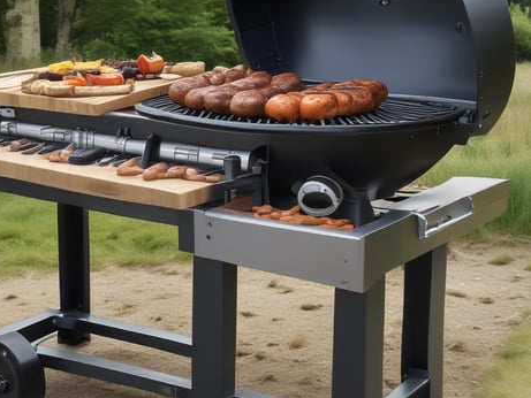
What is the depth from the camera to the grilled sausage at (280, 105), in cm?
260.2
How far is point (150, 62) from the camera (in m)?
3.432
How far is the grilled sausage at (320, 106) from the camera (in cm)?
257.8
